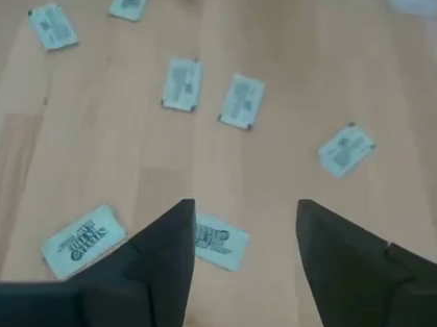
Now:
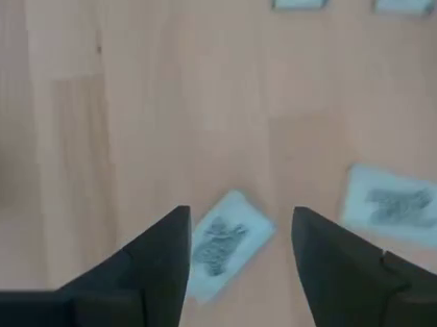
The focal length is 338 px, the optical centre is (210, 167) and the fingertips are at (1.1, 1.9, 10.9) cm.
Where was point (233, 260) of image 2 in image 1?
[91, 252]
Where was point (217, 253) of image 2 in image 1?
[83, 245]
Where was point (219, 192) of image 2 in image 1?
[95, 205]
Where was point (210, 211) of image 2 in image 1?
[85, 216]
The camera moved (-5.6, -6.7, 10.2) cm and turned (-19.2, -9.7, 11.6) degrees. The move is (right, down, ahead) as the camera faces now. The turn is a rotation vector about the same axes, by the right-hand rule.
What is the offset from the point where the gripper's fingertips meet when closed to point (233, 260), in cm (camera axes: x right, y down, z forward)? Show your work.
Match in image 1: (91, 252)
Lens distortion: small
Corrected for the turn = (91, 252) rotated by (19.2, 9.7, -11.6) degrees = (162, 151)
Parallax in y = 151 - 260 = -109 px
Pixels from centre = 151 - 167 = -16 px
Depth = (focal length × move down - pixels from centre × move ahead) / parallax = (338 × (-6.7) - (-16) × 10.2) / (-109) = (-2264.6 - (-163.2)) / (-109) = -2101.4 / (-109) = 19.3 cm
Right of the camera = (x - centre x) × depth / focal length = (233 - 210) × 19.3 / 338 = 1.3 cm
Down from the camera = (y - centre y) × depth / focal length = (260 - 167) × 19.3 / 338 = 5.3 cm
From the fingertips = (right, down, depth) - fingertips = (1.3, 5.3, 19.3) - (1.1, 1.9, 10.9) = (0.2, 3.4, 8.4) cm
Between the fingers? no
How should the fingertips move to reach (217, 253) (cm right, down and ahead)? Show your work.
Match in image 1: (83, 245)
Lens distortion: small
Corrected for the turn = (83, 245) rotated by (19.2, 9.7, -11.6) degrees = (153, 146)
Parallax in y = 146 - 253 = -107 px
Pixels from centre = 146 - 167 = -21 px
Depth = (focal length × move down - pixels from centre × move ahead) / parallax = (338 × (-6.7) - (-21) × 10.2) / (-107) = (-2264.6 - (-214.2)) / (-107) = -2050.4 / (-107) = 19.2 cm
Right of the camera = (x - centre x) × depth / focal length = (217 - 210) × 19.2 / 338 = 0.4 cm
Down from the camera = (y - centre y) × depth / focal length = (253 - 167) × 19.2 / 338 = 4.9 cm
From the fingertips = (right, down, depth) - fingertips = (0.4, 4.9, 19.2) - (1.1, 1.9, 10.9) = (-0.7, 3.0, 8.3) cm
Between the fingers? no
